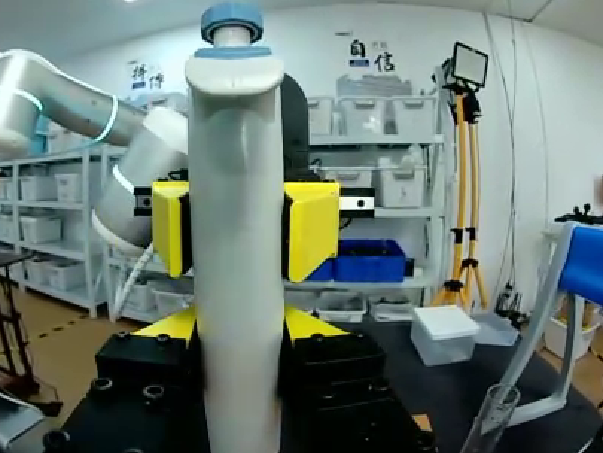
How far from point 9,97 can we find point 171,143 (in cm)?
32.6

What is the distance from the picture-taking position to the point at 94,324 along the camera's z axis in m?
1.99

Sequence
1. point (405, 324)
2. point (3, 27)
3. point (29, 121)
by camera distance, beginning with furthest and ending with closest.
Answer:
point (3, 27) → point (405, 324) → point (29, 121)

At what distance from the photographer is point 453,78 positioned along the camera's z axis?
140.1 centimetres

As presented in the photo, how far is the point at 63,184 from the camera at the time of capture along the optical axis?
202.2 centimetres

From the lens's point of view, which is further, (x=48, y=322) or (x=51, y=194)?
(x=51, y=194)

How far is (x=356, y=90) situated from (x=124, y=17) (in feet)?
7.01

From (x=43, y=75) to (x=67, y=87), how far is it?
0.188 ft

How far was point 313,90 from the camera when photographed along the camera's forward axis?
2.27 meters

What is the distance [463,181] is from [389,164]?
44.5 centimetres

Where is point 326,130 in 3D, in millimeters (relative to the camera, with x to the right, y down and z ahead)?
(160, -558, 1788)

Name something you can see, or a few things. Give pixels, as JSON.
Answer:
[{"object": "clear tube", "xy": [490, 428]}, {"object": "pipette", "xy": [237, 188]}]

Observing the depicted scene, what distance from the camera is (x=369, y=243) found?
7.360 ft

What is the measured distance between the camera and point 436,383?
441 mm

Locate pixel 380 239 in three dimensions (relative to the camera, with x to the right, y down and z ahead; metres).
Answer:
(0.600, 0.102, 2.330)

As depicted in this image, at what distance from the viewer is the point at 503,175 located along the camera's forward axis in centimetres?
215.1

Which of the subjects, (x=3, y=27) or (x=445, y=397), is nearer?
(x=445, y=397)

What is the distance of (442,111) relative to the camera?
1696 mm
